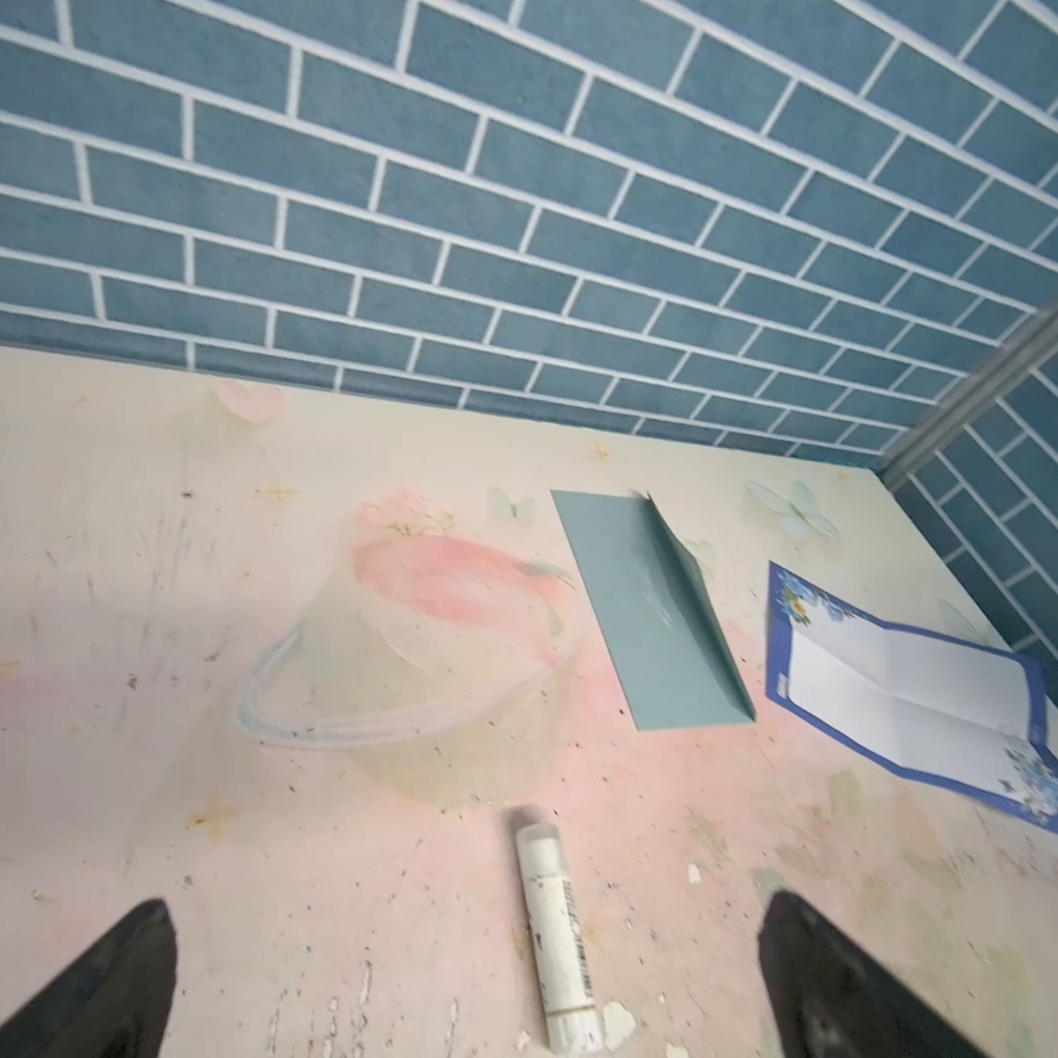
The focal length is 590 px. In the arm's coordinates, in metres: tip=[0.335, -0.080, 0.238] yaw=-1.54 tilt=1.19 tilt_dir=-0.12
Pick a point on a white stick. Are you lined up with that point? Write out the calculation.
White stick: pixel (556, 936)
Where the gripper would land if lowered vertically: (276, 1045)
Offset right in the picture: about 0.128 m
Offset up in the picture: about 0.041 m
Picture right, in the arm's axes = (cos(yaw), sin(yaw)) = (cos(-1.54), sin(-1.54)) = (0.031, -1.000)
Picture up, in the arm's axes = (-sin(yaw), cos(yaw)) = (1.000, 0.031)
Move = offset right * picture right + offset up * picture up = 0.128 * (0.031, -1.000) + 0.041 * (1.000, 0.031) = (0.045, -0.127) m
Target = tip + move = (0.335, -0.080) + (0.045, -0.127) = (0.380, -0.207) m
Distance to move = sqrt(0.045^2 + (-0.127)^2) = 0.135 m
Lined up (within 0.02 m)? 0.135 >= 0.02, so no
